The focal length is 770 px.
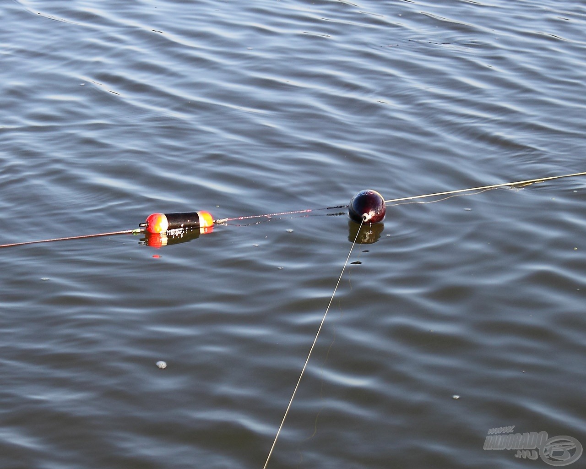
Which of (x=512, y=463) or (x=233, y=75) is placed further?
(x=233, y=75)

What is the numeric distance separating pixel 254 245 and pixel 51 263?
5.14ft

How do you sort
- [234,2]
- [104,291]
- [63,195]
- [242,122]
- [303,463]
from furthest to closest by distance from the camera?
[234,2] > [242,122] > [63,195] > [104,291] > [303,463]

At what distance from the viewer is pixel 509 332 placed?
16.9 feet

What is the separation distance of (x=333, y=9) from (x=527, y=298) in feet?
26.9

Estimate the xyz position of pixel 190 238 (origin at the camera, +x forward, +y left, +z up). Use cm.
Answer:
(631, 84, -4)

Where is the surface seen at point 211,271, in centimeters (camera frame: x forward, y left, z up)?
(584, 62, -28)

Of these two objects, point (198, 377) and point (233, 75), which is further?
point (233, 75)

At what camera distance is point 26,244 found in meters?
6.09

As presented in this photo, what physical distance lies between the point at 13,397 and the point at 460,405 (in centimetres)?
259

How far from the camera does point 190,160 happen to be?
297 inches

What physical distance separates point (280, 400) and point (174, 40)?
25.0 feet

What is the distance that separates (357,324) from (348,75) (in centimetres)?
526

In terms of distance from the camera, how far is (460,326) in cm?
519

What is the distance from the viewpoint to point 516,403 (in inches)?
177

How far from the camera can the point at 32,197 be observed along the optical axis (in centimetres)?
680

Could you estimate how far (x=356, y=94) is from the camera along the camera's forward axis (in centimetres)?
919

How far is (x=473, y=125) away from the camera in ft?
27.4

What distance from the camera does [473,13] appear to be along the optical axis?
1224 centimetres

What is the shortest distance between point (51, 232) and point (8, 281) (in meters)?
0.82

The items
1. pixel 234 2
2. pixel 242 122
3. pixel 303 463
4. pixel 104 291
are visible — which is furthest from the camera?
pixel 234 2

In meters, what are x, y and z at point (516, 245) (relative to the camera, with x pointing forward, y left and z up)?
(6.16, -1.78, -0.09)
